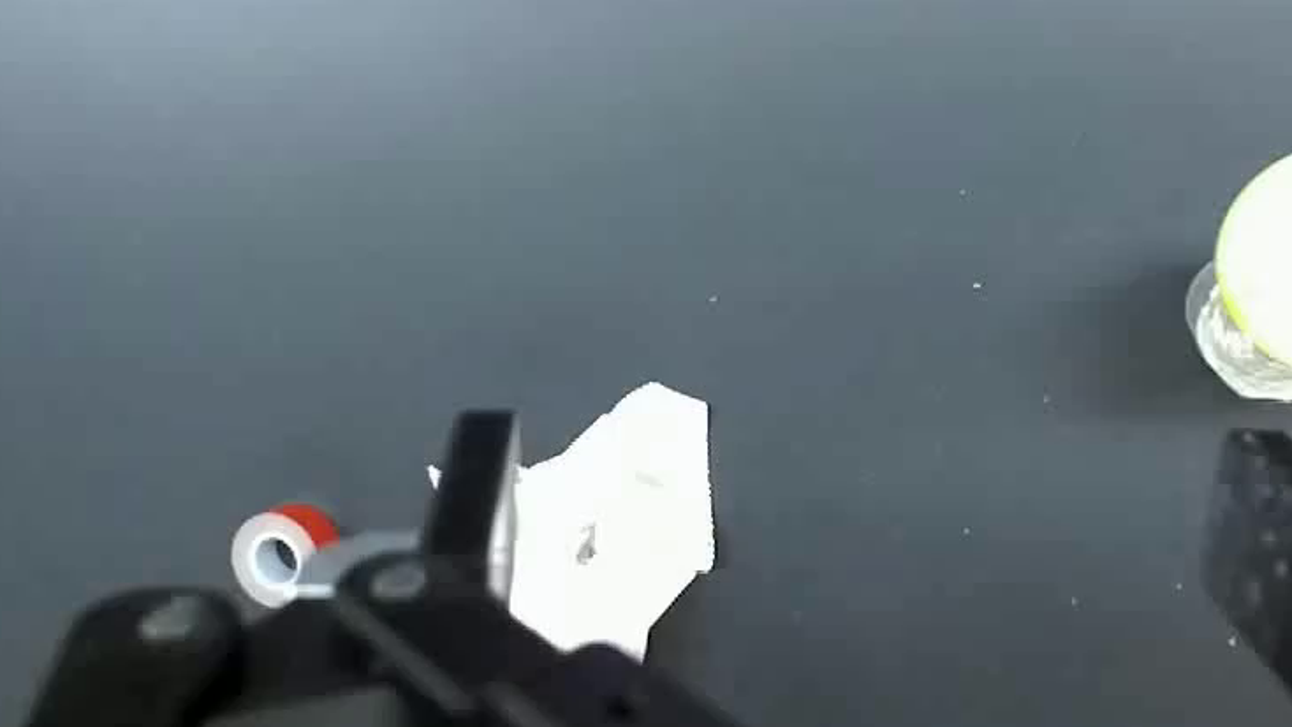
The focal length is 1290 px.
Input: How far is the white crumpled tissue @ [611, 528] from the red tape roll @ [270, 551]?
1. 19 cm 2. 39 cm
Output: 1
